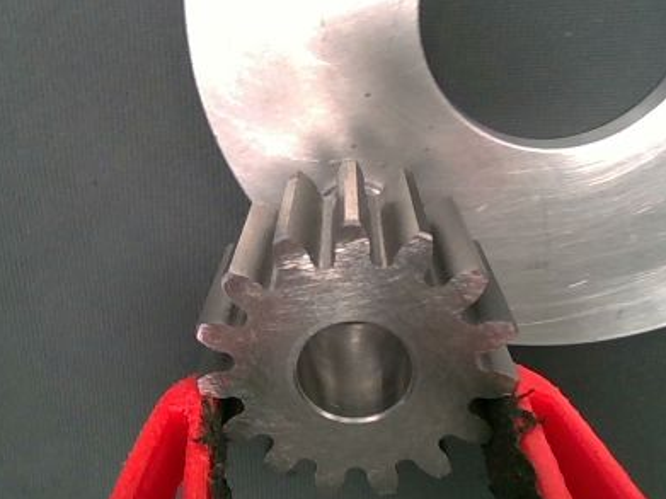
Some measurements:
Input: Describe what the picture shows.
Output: A red gripper holds a toothed metal gear with a round central hole, in front of a flat metal ring on a dark grey surface.
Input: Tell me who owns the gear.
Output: Can't tell from the photo.
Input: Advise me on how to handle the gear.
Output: Grip it firmly and avoid knocking its teeth.
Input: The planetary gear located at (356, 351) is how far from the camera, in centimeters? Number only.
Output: 9.1
